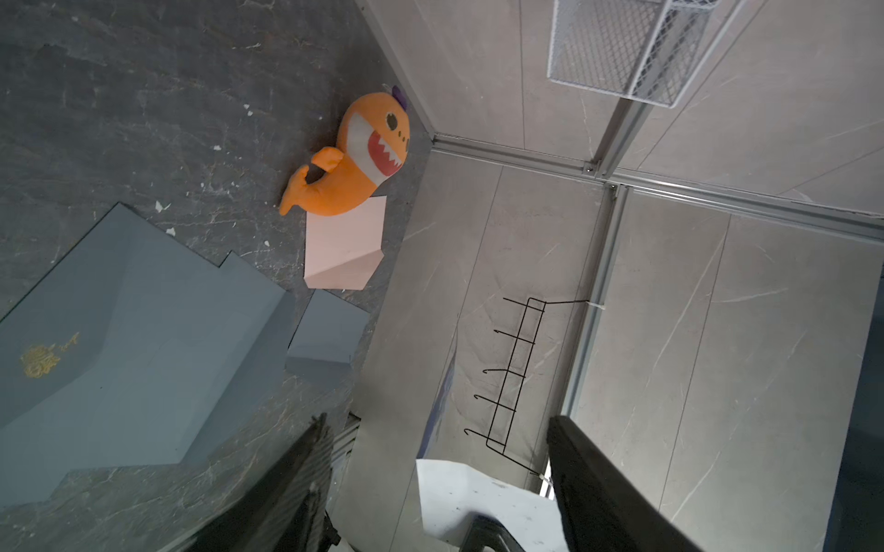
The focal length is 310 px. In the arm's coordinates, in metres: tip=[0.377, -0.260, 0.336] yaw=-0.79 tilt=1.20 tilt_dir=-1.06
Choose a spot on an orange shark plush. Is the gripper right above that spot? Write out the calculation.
Orange shark plush: pixel (354, 162)
Spot straight below the gripper: left of the picture
Error right in the picture ≈ 0.307 m
Error up in the picture ≈ -0.086 m
Picture right, in the arm's axes = (cos(yaw), sin(yaw)) = (cos(-0.79), sin(-0.79)) = (0.704, -0.710)
Picture up, in the arm's axes = (-sin(yaw), cos(yaw)) = (0.710, 0.704)
Move = error right · picture right + error up · picture up = 0.307 · (0.704, -0.710) + (-0.086) · (0.710, 0.704) = (0.155, -0.279) m
Target = tip + move = (0.377, -0.260) + (0.155, -0.279) = (0.532, -0.539) m
Distance to move = √(0.155² + (-0.279)²) = 0.319 m
Lined up (within 0.02 m)? 0.319 ≥ 0.02, so no
